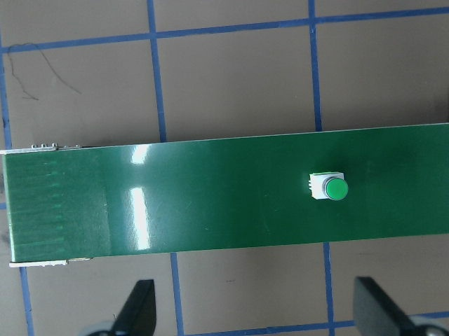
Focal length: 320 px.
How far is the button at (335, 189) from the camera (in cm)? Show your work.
Actual span ≈ 2.6 cm
Edges: (325, 189), (348, 189)
Apparent span = 348 - 325 = 23 px
Distance from the camera = focal length × actual span / apparent span = 320 × 2.6 / 23 = 36.2 cm
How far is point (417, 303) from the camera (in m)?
0.512
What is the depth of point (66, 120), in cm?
50.2
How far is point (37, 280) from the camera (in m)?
0.512
